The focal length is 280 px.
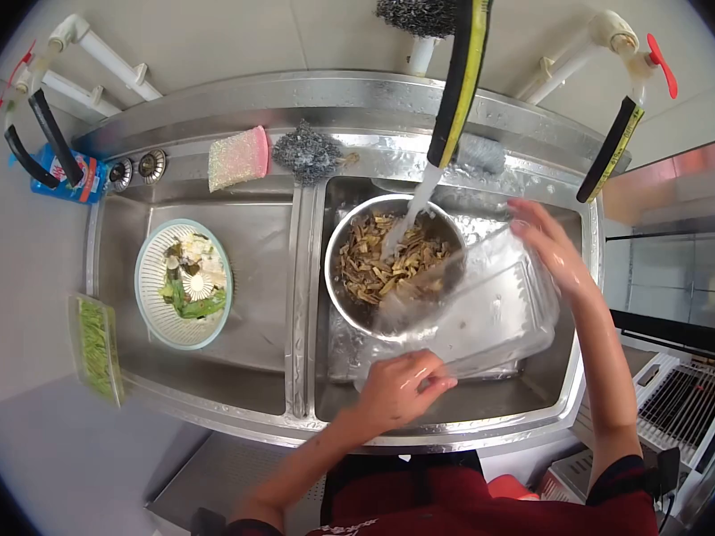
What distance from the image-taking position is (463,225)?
23.61 inches

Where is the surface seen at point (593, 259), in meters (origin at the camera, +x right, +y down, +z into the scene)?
(0.477, -0.017, 0.402)

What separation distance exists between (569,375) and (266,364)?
0.695m

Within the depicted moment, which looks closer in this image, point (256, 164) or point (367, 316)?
point (256, 164)

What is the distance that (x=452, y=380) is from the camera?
0.266 m

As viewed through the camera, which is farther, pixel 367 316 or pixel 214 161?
pixel 367 316

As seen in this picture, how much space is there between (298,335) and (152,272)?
467 millimetres

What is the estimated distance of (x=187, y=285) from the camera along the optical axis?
61.1 centimetres

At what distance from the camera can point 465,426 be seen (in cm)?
41.1

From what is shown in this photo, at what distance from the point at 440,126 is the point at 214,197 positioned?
0.572 meters

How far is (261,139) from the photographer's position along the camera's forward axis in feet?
1.290

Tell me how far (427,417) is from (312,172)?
487 mm

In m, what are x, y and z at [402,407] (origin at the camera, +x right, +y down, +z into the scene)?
(0.045, 0.139, 0.245)

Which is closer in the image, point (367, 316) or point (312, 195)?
point (312, 195)

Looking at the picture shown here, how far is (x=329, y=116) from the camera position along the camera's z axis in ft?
1.209

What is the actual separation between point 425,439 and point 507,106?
1.818 ft

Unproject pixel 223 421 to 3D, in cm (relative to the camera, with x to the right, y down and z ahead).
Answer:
(-25.6, 29.0, 41.5)

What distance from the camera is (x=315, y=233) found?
41.2 cm

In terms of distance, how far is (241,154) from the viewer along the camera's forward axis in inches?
15.40

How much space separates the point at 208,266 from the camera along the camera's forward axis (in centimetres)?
60.0

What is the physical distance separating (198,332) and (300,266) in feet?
1.198
